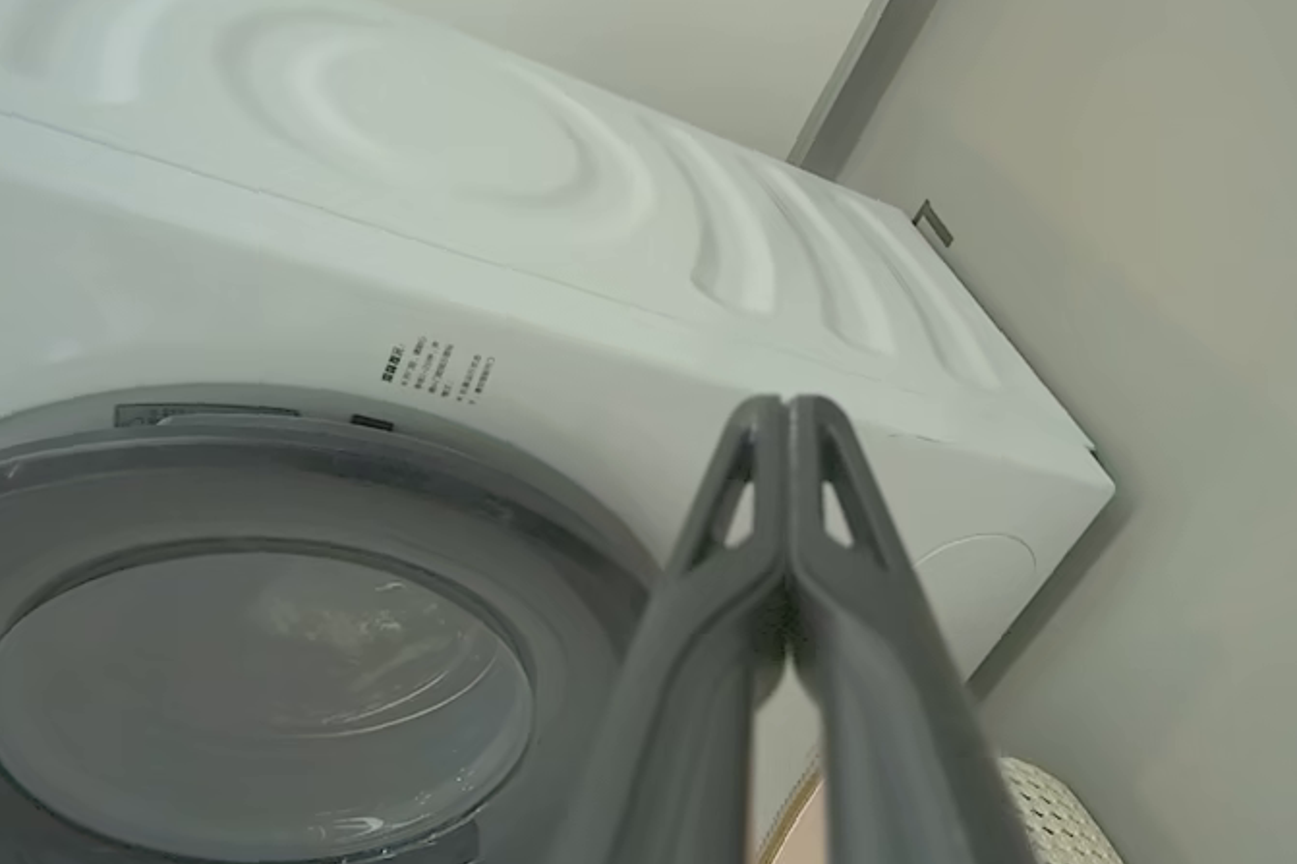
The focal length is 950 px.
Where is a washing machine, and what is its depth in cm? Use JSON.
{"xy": [147, 333], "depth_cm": 42.3}
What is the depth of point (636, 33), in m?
1.017
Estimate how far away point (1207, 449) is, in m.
0.622
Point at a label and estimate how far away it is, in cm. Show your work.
Position in the image: (432, 366)
Edge pixels: (389, 354), (487, 382)
Span in pixels = sqrt((487 - 389)**2 + (382 - 354)**2) = 102 px
Actual span ~ 4.7 cm
Depth = focal length * actual span / span in pixels = 950 * 4.7 / 102 = 43.8 cm
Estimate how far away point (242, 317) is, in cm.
42.9
